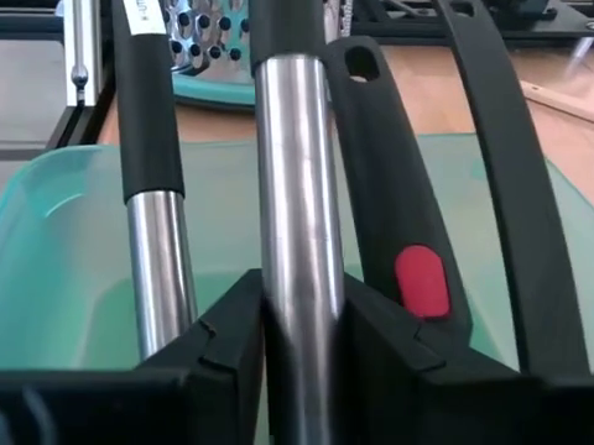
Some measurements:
Which is the more faraway one, the silver handle @ (301, 291) or the perforated grater @ (209, 50)? The farther one is the perforated grater.
Looking at this photo, what's the depth of the black-and-silver handle @ (152, 186)? The depth is 11.3 cm.
The red button @ (423, 282): less than 4 cm from camera? Write 1 for yes and 0 for no. 0
I'd like the distance from the camera to point (225, 309). 7.8 cm or so.
At what distance from the camera does point (321, 268) appear? That's 8.5 cm.
